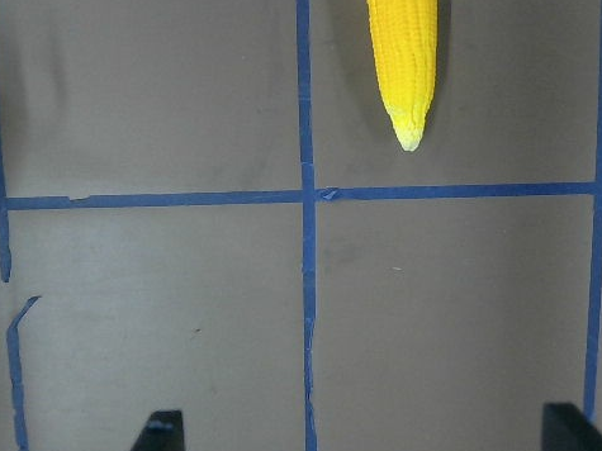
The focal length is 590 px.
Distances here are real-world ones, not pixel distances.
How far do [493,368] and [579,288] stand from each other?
0.097 metres

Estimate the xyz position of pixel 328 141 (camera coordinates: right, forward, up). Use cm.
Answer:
(2.2, 46.1, 6.6)

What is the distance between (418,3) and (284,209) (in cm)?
18.4

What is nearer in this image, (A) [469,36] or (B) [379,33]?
(B) [379,33]

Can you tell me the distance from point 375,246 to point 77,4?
29.5 cm

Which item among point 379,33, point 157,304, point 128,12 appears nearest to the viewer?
point 379,33

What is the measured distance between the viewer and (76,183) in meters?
0.467

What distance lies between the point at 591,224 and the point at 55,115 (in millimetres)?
435

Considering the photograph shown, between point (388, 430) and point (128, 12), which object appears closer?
point (128, 12)

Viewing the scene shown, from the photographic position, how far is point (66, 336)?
1.607 ft

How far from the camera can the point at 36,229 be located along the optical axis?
1.553ft

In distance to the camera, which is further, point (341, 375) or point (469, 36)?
point (341, 375)

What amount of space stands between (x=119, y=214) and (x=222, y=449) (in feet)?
0.711

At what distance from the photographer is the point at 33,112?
45.7cm

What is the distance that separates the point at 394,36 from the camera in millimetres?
408

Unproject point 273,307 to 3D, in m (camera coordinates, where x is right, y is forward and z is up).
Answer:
(-0.023, 0.486, -0.067)

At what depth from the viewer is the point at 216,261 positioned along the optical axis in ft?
1.570

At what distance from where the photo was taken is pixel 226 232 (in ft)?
1.556

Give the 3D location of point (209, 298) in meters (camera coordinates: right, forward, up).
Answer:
(-0.074, 0.484, -0.059)

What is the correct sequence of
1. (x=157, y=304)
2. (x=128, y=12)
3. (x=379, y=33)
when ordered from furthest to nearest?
(x=157, y=304) → (x=128, y=12) → (x=379, y=33)

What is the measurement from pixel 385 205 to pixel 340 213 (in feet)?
0.122

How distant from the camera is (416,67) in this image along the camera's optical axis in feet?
1.349

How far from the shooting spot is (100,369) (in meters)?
0.495
